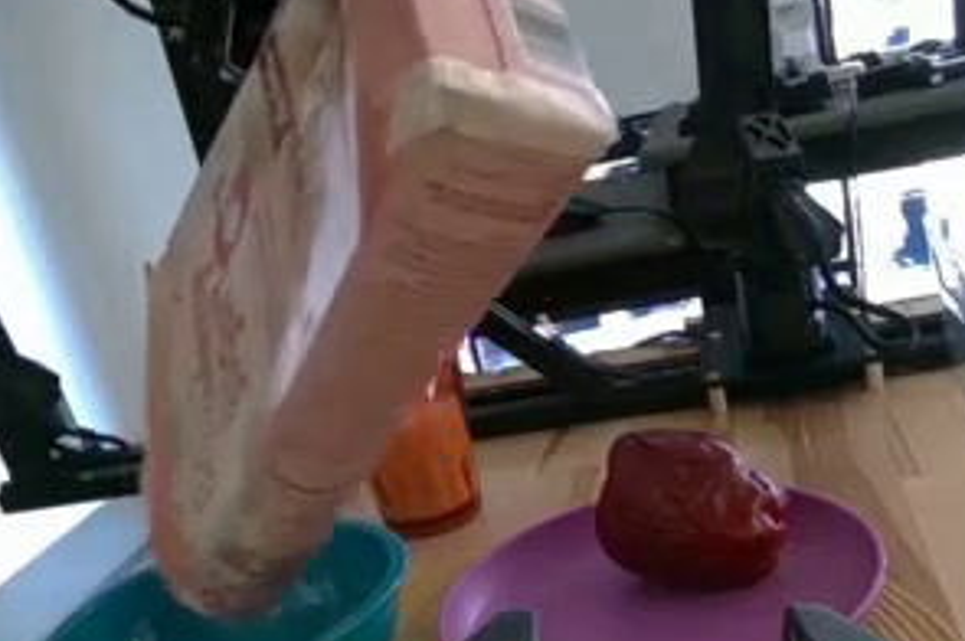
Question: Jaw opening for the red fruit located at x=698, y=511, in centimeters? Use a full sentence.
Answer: The estimated width of the red fruit located at x=698, y=511 is 8.3 cm.

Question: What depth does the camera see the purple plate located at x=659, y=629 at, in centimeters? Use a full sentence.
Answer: The purple plate located at x=659, y=629 appears at a camera distance of 46.8 cm.

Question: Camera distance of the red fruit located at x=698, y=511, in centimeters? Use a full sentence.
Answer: Looking through the camera, the red fruit located at x=698, y=511 is about 46.0 cm away.

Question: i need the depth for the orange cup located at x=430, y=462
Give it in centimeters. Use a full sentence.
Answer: The orange cup located at x=430, y=462 has a depth from the camera of 63.4 cm.

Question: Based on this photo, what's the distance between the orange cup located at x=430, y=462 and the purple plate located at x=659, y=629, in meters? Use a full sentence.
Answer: The estimated distance from the purple plate located at x=659, y=629 to the orange cup located at x=430, y=462 is 0.219 m.

